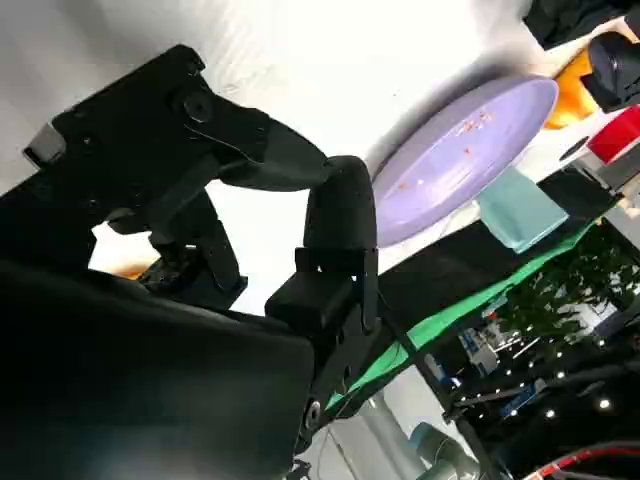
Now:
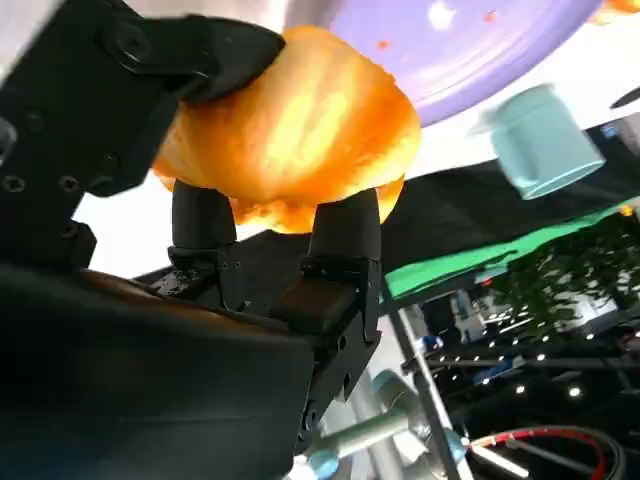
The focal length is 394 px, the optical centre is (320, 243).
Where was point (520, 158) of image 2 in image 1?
[505, 225]
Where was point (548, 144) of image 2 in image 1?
[524, 211]
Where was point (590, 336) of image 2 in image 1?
[601, 342]
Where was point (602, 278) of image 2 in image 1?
[595, 284]
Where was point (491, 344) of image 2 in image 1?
[508, 372]
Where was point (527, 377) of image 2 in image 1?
[553, 399]
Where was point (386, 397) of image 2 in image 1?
[428, 452]
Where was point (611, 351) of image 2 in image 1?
[626, 353]
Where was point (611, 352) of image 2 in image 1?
[626, 354]
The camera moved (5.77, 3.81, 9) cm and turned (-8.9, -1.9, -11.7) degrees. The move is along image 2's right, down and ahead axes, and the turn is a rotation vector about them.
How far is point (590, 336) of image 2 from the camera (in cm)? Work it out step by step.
Match in image 1: (601, 342)
Lens distortion: small
Without the rotation = (601, 342) rotated by (8.9, 1.9, 11.7) degrees = (590, 336)
Shift in x = 590 - 590 = 0 px, too small to triangulate
Depth by eye ≈ 463.9 cm
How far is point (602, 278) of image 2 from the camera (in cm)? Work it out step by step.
Match in image 1: (595, 284)
Lens distortion: small
Without the rotation = (595, 284) rotated by (8.9, 1.9, 11.7) degrees = (602, 280)
Shift in y = 280 - 278 = 2 px, too small to triangulate
Depth by eye ≈ 369.9 cm
